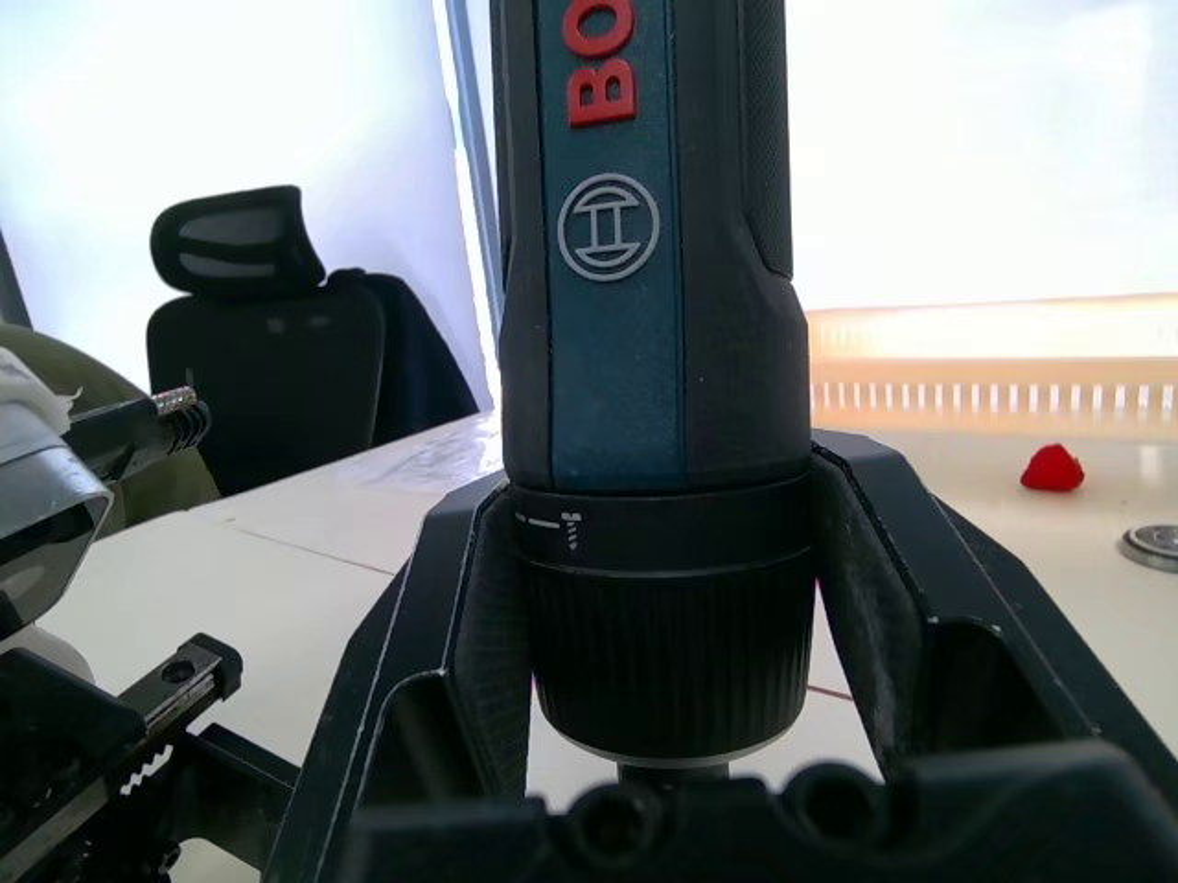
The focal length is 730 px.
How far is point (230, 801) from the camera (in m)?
0.143
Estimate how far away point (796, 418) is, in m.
0.082
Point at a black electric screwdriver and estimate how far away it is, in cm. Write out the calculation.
Location: (656, 363)
Endpoints: (506, 393), (807, 385)
Span in the image = sqrt((807 - 506)^2 + (393 - 385)^2) = 301 px
Actual span: about 3.5 cm
Depth = focal length * actual span / span in the image = 730 * 3.5 / 301 = 8.5 cm
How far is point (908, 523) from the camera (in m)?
0.069
